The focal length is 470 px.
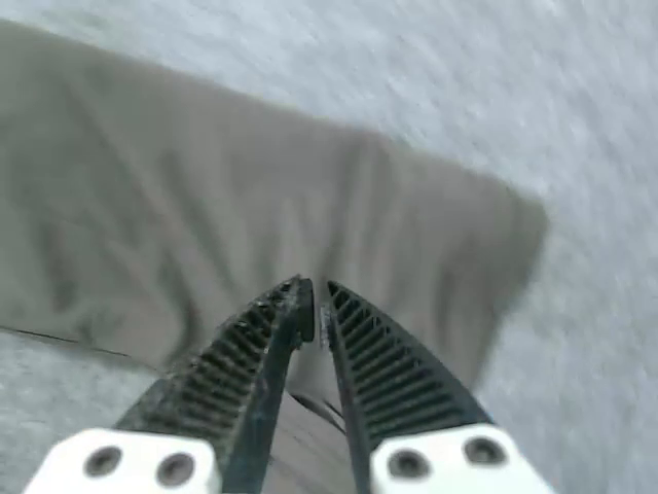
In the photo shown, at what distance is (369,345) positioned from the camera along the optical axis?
0.106 meters

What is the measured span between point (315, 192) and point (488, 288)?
0.365 feet

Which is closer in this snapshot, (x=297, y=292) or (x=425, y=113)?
(x=297, y=292)

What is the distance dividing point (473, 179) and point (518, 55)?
0.243 ft

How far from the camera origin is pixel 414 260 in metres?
0.259

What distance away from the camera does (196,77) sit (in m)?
0.250

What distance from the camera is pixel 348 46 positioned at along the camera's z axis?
0.256 meters

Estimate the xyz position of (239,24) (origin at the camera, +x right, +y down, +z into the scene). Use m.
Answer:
(-0.045, -0.116, 0.253)

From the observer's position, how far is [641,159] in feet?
0.878

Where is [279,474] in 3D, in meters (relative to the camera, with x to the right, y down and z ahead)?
(-0.024, 0.128, 0.257)

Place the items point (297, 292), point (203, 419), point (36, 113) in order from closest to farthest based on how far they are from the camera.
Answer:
1. point (203, 419)
2. point (297, 292)
3. point (36, 113)

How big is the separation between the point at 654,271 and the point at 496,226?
98 millimetres

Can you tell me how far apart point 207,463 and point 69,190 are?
0.216m

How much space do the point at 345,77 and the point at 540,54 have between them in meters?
0.111

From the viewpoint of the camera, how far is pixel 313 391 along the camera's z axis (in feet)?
0.839

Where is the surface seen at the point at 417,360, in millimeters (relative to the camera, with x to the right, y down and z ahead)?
(20, 25, 98)

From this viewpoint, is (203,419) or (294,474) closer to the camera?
(203,419)

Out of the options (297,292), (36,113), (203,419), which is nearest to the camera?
(203,419)

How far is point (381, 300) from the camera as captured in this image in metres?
0.257

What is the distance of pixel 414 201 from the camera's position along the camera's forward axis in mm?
259

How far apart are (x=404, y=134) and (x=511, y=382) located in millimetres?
152

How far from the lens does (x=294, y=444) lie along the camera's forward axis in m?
0.257

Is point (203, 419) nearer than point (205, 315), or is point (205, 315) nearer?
point (203, 419)
